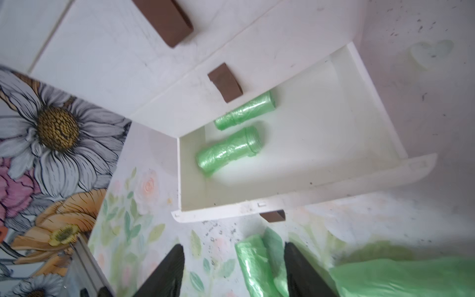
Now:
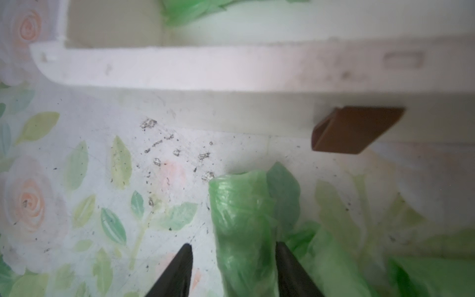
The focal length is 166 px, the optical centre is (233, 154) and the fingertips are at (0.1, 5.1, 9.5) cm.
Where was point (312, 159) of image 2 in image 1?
[283, 221]
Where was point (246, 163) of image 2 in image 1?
[253, 230]
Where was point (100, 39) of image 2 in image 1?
[189, 202]
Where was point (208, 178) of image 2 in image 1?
[237, 243]
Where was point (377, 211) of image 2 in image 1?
[321, 243]
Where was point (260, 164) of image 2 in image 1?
[259, 229]
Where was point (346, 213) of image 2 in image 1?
[307, 248]
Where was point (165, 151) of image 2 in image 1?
[215, 233]
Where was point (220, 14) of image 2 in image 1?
[227, 165]
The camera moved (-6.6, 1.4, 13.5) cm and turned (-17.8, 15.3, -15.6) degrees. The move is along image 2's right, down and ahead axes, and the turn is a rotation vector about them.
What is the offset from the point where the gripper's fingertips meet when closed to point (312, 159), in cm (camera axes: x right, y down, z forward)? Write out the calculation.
Match in image 1: (283, 221)
Lens distortion: small
With the camera's turn undone = (283, 221) rotated by (17.8, -15.3, 15.6) degrees = (224, 169)
Shift in x = 224 − 312 = -88 px
Pixels from centre = 224 − 233 = -9 px
Depth = (focal length × move right − pixels from centre × move ahead) ÷ shift = (166 × (-6.6) − (-9) × 13.5) ÷ (-88) = (-1095.6 − (-121.5)) ÷ (-88) = -974.1 ÷ (-88) = 11.1 cm
Right of the camera = (x − centre x) × depth ÷ focal length = (312 − 233) × 11.1 ÷ 166 = 5.3 cm
Down from the camera = (y − centre y) × depth ÷ focal length = (159 − 154) × 11.1 ÷ 166 = 0.3 cm
Offset = (right, down, depth) − fingertips = (5.3, 0.3, 11.1) − (0.1, 5.1, 9.5) = (5.2, -4.8, 1.6) cm
Would the fingertips close on that exact spot? no
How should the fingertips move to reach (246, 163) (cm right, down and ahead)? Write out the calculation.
Match in image 1: (253, 230)
Lens distortion: small
With the camera's turn undone = (253, 230) rotated by (17.8, -15.3, 15.6) degrees = (196, 171)
Shift in x = 196 − 246 = -50 px
Pixels from centre = 196 − 233 = -37 px
Depth = (focal length × move right − pixels from centre × move ahead) ÷ shift = (166 × (-6.6) − (-37) × 13.5) ÷ (-50) = (-1095.6 − (-499.5)) ÷ (-50) = -596.1 ÷ (-50) = 11.9 cm
Right of the camera = (x − centre x) × depth ÷ focal length = (246 − 233) × 11.9 ÷ 166 = 0.9 cm
Down from the camera = (y − centre y) × depth ÷ focal length = (163 − 154) × 11.9 ÷ 166 = 0.6 cm
Offset = (right, down, depth) − fingertips = (0.9, 0.6, 11.9) − (0.1, 5.1, 9.5) = (0.8, -4.5, 2.4) cm
Would the fingertips close on that exact spot? no
